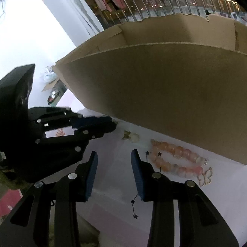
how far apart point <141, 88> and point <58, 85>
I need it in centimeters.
133.7
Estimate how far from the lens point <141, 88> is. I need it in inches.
3.7
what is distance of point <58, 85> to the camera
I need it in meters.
1.128
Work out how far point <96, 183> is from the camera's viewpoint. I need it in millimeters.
141
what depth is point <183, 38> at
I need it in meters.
0.180
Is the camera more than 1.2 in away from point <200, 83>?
Yes
